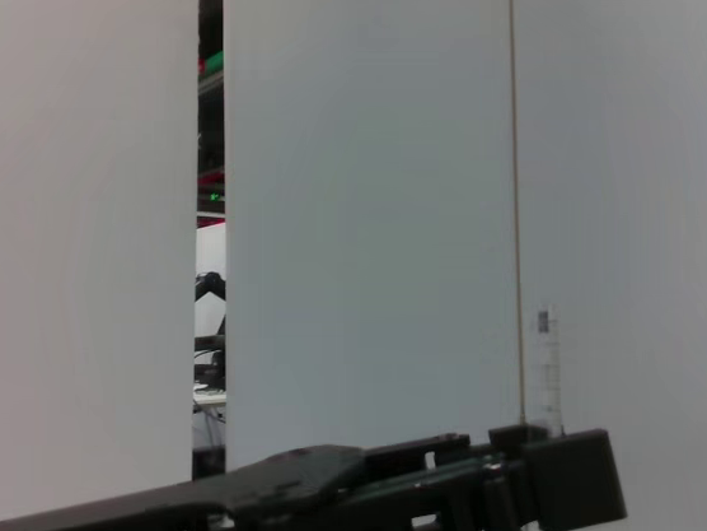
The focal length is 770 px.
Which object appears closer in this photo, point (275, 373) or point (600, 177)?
point (600, 177)

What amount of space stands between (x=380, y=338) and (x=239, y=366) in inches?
9.29

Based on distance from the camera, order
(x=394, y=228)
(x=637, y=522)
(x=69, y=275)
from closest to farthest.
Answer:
(x=637, y=522) → (x=394, y=228) → (x=69, y=275)

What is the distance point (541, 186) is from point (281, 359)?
13.48 inches

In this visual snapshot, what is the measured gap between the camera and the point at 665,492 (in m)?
0.430

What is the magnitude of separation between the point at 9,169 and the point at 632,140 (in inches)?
21.55

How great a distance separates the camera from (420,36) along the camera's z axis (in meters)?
0.603

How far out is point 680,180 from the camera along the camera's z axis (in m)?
0.429

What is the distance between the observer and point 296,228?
734 millimetres

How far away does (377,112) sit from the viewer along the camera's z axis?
2.110ft

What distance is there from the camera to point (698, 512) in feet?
1.361

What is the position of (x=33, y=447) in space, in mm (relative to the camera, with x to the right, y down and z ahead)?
(-294, 167, 721)

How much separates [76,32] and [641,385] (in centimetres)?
61.7

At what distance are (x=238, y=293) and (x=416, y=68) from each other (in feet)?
1.086

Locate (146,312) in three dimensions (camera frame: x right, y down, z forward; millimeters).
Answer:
(-211, 48, 794)

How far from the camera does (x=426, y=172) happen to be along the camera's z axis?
593 millimetres

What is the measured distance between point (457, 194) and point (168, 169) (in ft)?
1.222

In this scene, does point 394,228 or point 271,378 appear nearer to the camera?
point 394,228

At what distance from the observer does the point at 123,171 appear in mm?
785

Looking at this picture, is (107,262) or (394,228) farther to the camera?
(107,262)

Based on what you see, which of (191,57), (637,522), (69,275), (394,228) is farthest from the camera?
(191,57)

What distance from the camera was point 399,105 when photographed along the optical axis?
620 millimetres

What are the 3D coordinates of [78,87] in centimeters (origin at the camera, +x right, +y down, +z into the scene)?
(-26.7, -17.3, 76.1)
